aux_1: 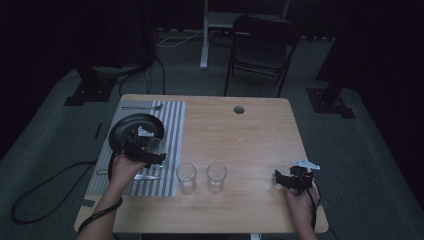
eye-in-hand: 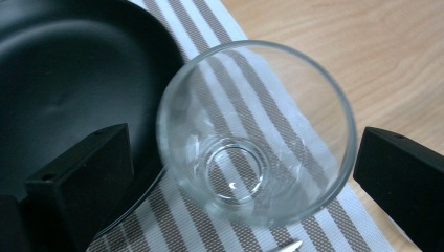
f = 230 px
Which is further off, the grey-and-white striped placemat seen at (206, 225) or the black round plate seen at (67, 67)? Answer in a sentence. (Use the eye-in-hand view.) Measured from the camera, the farther of the grey-and-white striped placemat seen at (206, 225) and the black round plate seen at (67, 67) is the black round plate.
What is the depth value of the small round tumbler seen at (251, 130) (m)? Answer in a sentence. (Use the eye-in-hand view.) The camera is separated from the small round tumbler seen at (251, 130) by 0.170 m.
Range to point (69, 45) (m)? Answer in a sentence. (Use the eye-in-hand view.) Point (69, 45) lies at roughly 0.199 m from the camera.
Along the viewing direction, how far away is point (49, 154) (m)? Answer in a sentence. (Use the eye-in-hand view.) Seen from the camera, point (49, 154) lies at a depth of 0.170 m.
